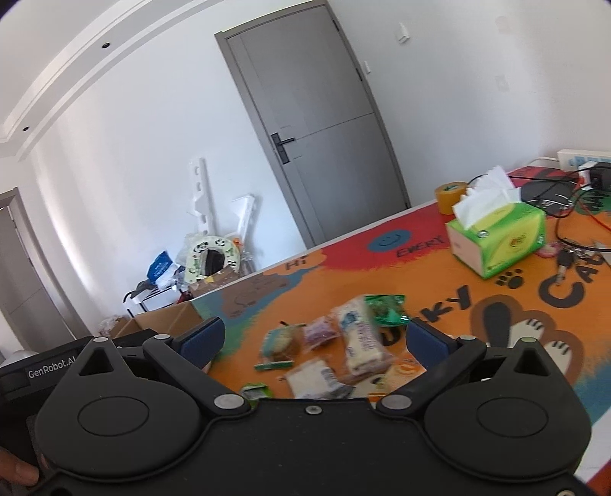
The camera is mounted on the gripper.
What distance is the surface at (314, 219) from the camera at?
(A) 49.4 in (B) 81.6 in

B

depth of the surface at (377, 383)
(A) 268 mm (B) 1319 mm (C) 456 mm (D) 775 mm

A

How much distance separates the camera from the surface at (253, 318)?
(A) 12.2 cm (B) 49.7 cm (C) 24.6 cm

B

